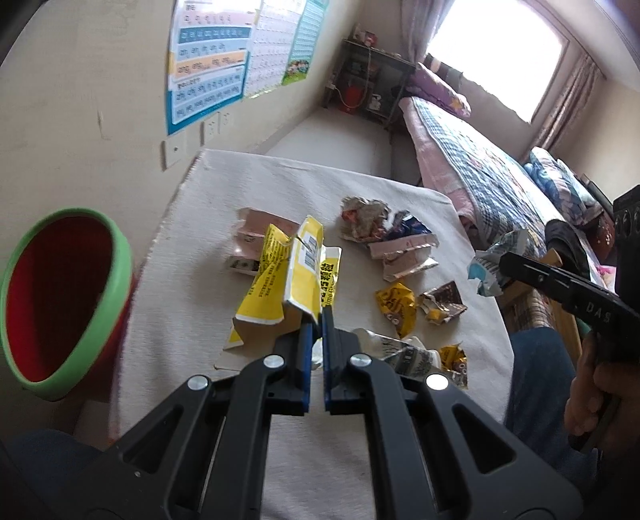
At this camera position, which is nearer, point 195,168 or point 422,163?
point 195,168

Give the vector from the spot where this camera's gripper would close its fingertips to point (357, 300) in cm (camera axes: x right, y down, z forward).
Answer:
(4.5, 2.2, 15.3)

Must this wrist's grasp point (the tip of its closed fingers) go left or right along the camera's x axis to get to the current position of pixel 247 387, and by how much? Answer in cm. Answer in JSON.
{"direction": "left", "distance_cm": 2.1}

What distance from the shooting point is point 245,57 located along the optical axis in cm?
61.3

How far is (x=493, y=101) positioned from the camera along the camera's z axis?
1.753 metres

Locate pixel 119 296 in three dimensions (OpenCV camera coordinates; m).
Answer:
(-0.182, 0.040, 0.168)

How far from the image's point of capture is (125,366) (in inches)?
6.16

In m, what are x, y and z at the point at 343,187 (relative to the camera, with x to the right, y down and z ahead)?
(0.044, -0.113, 0.421)

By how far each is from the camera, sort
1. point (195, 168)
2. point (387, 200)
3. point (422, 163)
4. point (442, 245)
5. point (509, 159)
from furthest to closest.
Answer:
point (509, 159) → point (422, 163) → point (387, 200) → point (442, 245) → point (195, 168)

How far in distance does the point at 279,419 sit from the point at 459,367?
200 mm

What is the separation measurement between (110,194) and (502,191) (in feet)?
3.753

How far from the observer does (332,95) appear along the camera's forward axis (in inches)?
79.02

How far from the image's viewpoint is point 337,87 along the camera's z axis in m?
1.948

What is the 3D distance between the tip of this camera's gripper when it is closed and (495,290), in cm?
13.9

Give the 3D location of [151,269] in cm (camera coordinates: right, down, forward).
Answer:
(-18.5, 2.0, 22.6)

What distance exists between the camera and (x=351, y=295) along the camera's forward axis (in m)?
0.286

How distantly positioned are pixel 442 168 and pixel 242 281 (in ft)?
2.248

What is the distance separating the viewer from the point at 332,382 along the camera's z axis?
0.072m

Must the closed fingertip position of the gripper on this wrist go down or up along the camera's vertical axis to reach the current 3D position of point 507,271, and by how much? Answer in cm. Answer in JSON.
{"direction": "up", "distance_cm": 2.0}

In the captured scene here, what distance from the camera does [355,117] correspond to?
208.9 centimetres

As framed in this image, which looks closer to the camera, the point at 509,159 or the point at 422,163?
the point at 422,163

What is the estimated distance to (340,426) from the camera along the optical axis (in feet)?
0.614

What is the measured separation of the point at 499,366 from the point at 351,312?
10.23 inches

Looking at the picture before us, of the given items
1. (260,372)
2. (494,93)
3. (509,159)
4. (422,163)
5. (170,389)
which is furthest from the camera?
(494,93)

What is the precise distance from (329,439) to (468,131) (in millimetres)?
1776

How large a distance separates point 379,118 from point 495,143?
139.8 centimetres

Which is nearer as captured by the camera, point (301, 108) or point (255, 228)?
point (255, 228)
